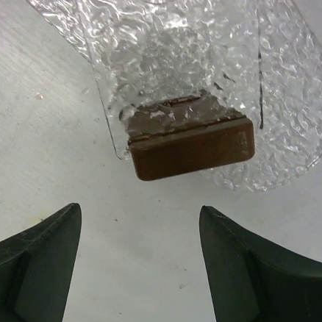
Is the brown end block at column 194, row 150 to the gripper's left or to its right? right
After a 3 cm push forward along its pointing axis, is the end effector still shy of the brown end block at column 194, row 150? nope
